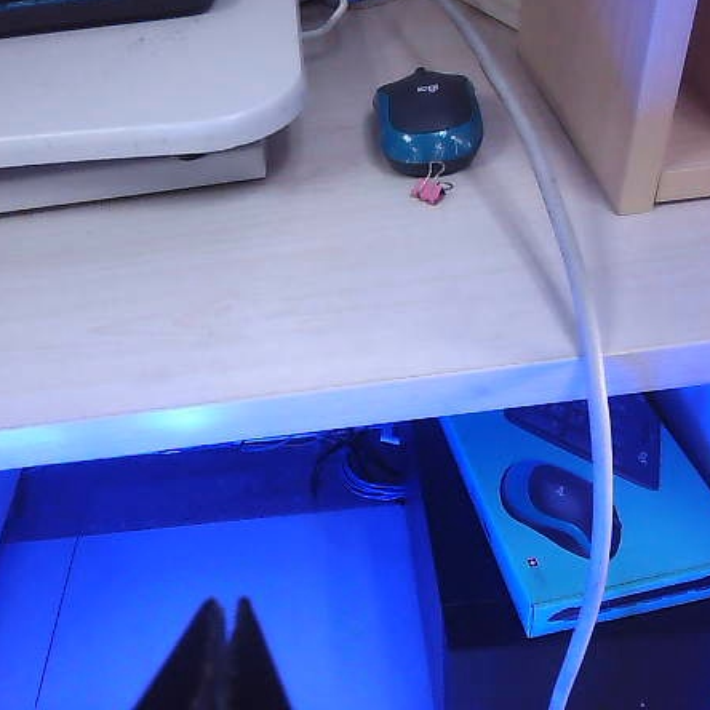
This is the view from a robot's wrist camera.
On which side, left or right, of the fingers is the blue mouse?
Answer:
right
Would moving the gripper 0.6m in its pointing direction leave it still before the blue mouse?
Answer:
No.
